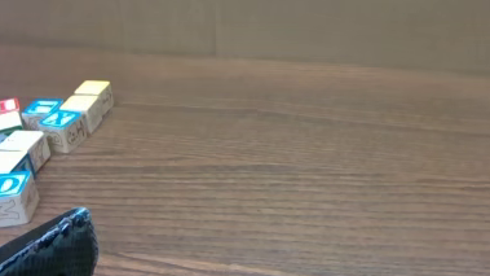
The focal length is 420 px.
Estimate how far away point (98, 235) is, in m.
0.33
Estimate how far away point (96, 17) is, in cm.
64.3
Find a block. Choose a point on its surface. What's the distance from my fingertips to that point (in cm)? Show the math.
Where the fingertips would meet: pixel (293, 233), depth ≈ 9.5 cm
Block: pixel (9, 197), depth ≈ 31.8 cm
Ahead = object depth - fingertip depth = 31.8 - 9.5 = 22.3 cm
Right of the fingertips ≈ -21.8 cm
Down from the fingertips ≈ 5.6 cm
Distance = √(ahead² + right² + down²) = √(22.3² + (-21.8)² + 5.6²) = 31.7 cm
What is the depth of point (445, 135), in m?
0.47
